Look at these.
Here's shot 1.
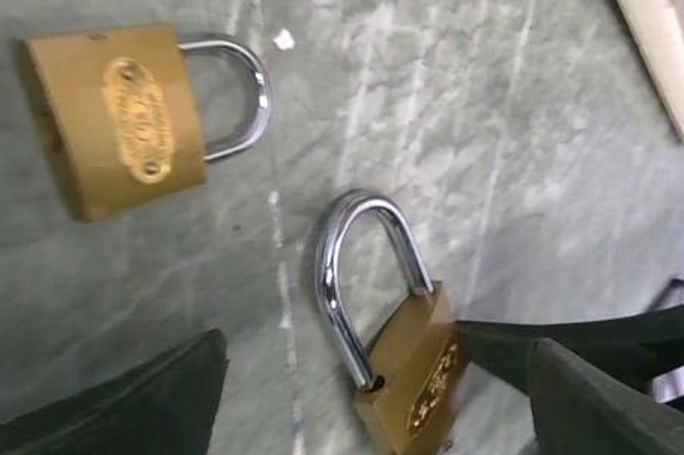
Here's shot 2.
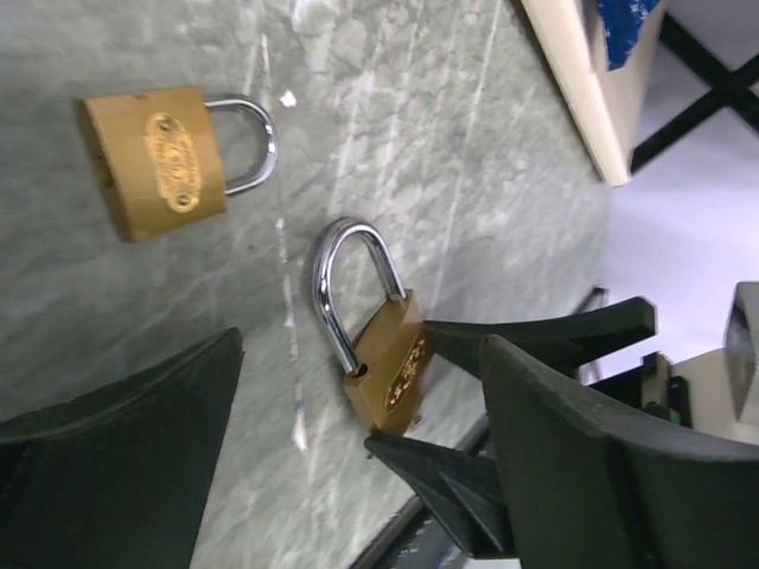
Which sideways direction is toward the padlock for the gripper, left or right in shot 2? left
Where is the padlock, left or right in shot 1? left
